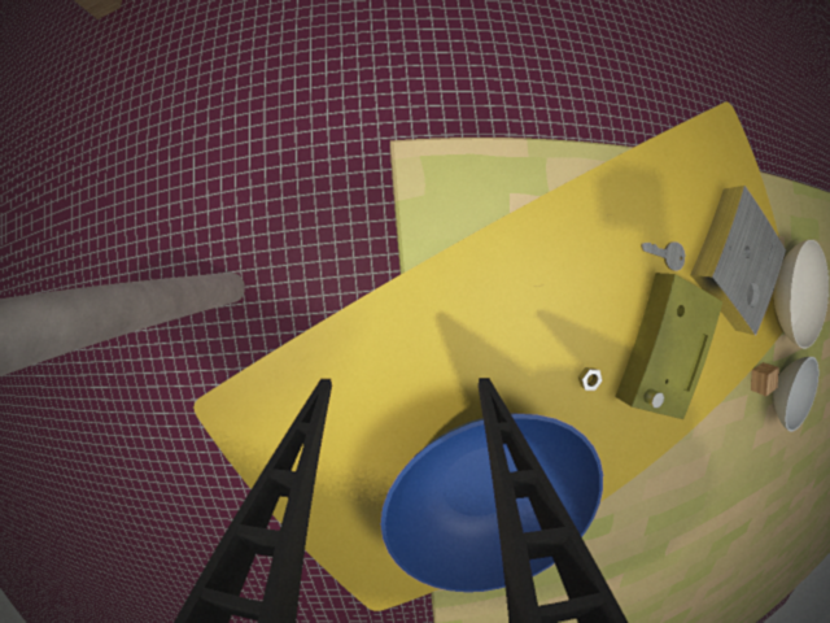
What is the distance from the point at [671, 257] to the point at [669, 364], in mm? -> 90
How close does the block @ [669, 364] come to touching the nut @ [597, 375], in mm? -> 26
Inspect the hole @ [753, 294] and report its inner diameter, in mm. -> 24
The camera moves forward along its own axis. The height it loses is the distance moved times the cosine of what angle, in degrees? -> 9
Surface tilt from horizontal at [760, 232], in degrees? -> 0
